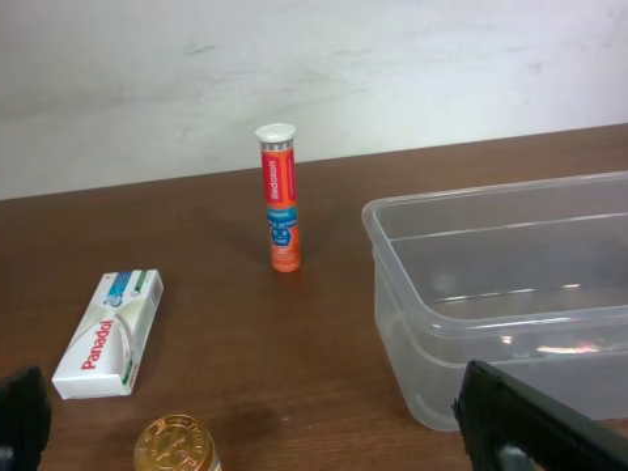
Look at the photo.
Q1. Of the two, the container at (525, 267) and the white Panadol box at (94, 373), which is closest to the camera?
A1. the white Panadol box

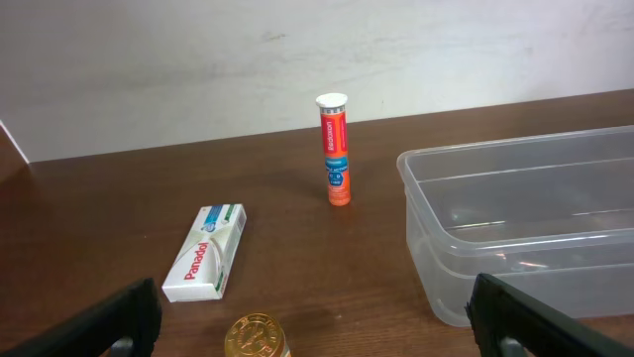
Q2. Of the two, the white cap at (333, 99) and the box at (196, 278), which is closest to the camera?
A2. the box

